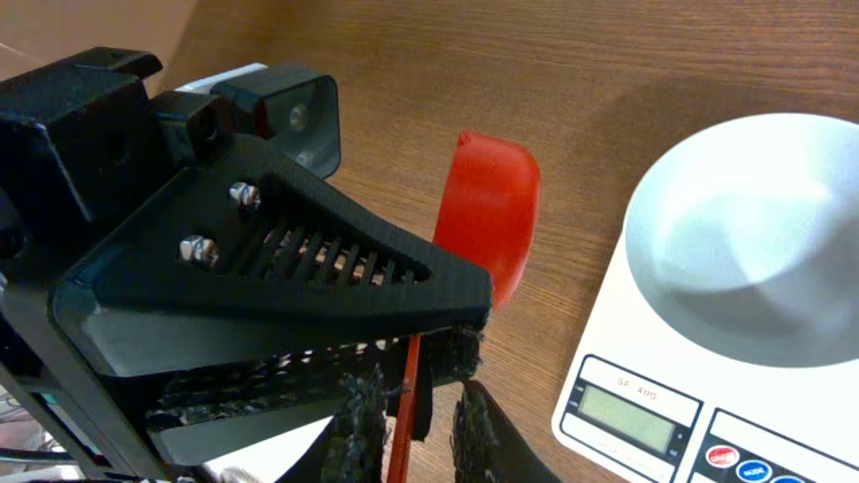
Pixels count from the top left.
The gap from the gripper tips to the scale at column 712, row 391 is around 22.6 cm.
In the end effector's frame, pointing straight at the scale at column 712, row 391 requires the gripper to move down.
